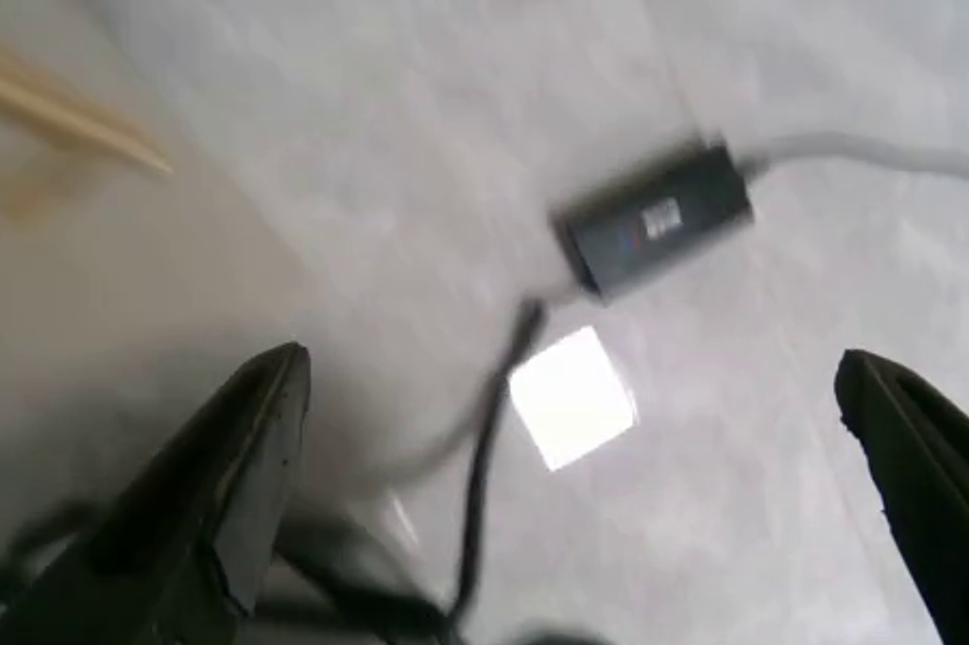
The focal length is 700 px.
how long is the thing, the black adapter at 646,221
approx. 230mm
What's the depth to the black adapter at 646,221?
approx. 808mm
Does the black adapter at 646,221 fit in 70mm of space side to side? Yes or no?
no
